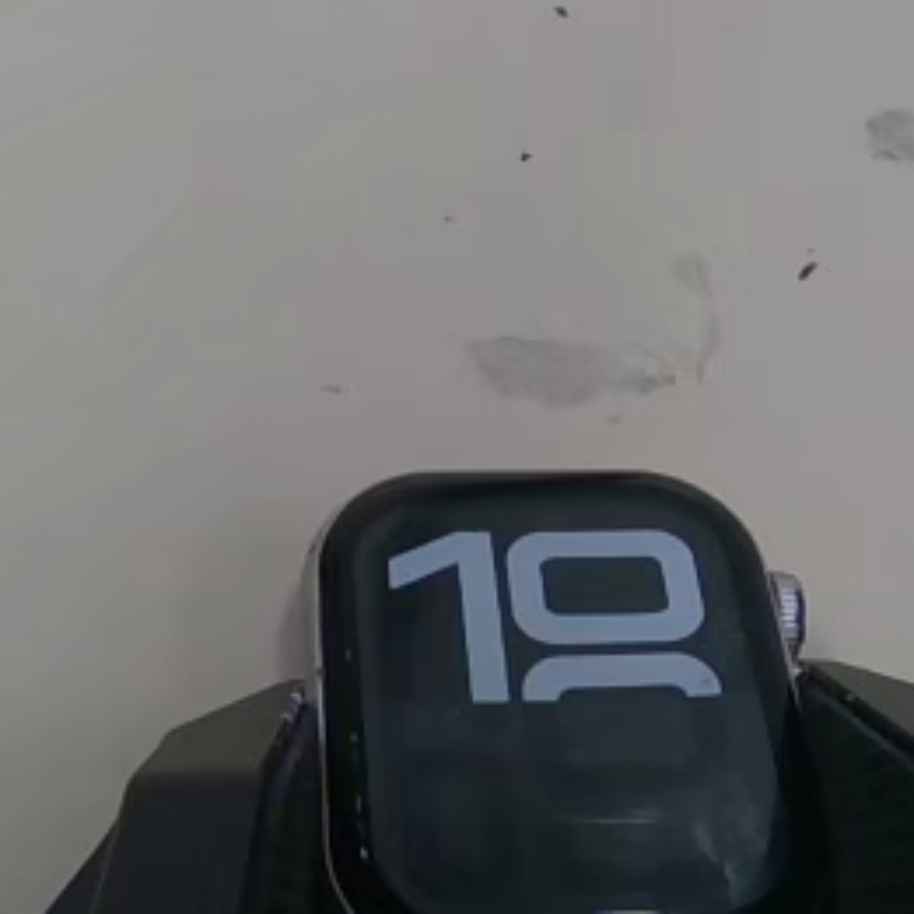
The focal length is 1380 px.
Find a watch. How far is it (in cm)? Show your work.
Position in the image: (569, 782)
Edge pixels: (323, 750), (795, 721)
Span in pixels = sqrt((795 - 323)^2 + (750 - 721)^2) = 473 px
Physical span: about 3.3 cm
Depth = focal length * physical span / span in pixels = 1380 * 3.3 / 473 = 9.6 cm
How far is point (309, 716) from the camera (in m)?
0.094
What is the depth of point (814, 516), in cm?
11.8
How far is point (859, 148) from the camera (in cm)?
14.4
